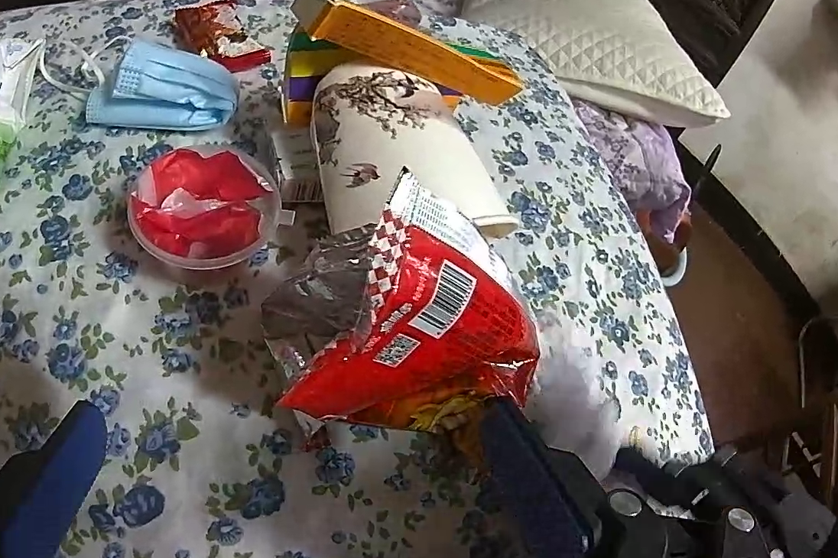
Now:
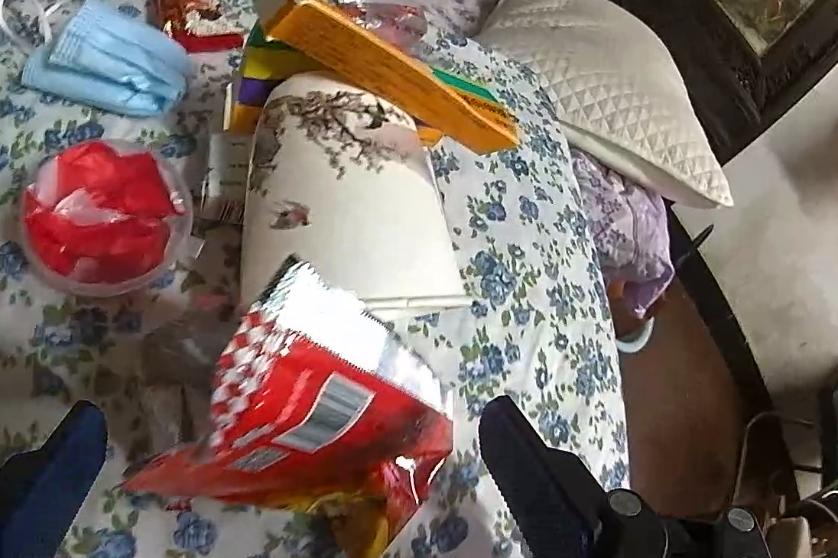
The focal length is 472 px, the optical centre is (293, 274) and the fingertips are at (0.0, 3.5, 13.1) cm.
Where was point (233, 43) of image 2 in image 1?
[261, 59]
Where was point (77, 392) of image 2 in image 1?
[205, 364]
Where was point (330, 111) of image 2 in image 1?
[371, 89]
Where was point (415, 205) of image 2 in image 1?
[456, 151]
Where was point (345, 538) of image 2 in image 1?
[466, 445]
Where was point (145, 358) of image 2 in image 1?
[265, 320]
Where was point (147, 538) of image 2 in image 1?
[293, 480]
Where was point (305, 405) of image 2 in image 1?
[430, 287]
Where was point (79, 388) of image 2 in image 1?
[206, 360]
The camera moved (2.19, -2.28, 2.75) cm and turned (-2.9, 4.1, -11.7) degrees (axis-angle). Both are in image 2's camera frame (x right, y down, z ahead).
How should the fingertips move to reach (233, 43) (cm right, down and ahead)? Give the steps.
Same point in image 1: (261, 59)
Lens distortion: too large to triangulate
Estimated depth ≈ 22.3 cm
Right of the camera ≈ -3.1 cm
Down from the camera ≈ -12.0 cm
Offset = (right, down, depth) - fingertips = (-3.1, -12.0, 22.3) - (0.0, 3.5, 13.1) = (-3.1, -15.5, 9.2) cm
Would closing now pinch that exact spot? no
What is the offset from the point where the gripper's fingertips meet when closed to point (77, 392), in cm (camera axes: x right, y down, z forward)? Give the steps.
Same point in image 1: (205, 364)
Lens distortion: too large to triangulate
Estimated depth ≈ 14.1 cm
Right of the camera ≈ -7.2 cm
Down from the camera ≈ 3.9 cm
Offset = (right, down, depth) - fingertips = (-7.2, 3.9, 14.1) - (0.0, 3.5, 13.1) = (-7.2, 0.4, 1.0) cm
Would closing now pinch that exact spot? no
